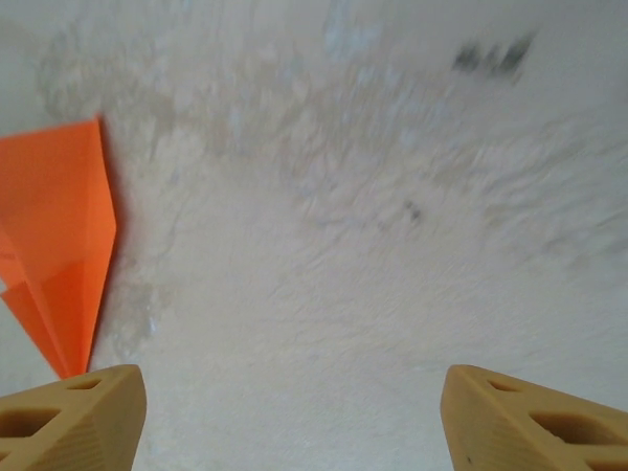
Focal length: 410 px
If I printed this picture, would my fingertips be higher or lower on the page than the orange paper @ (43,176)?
lower
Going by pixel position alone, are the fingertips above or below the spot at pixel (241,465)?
above
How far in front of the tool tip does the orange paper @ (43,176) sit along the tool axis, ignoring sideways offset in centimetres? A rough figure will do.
20 cm
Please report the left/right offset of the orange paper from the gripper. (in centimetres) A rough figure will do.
18 cm to the left
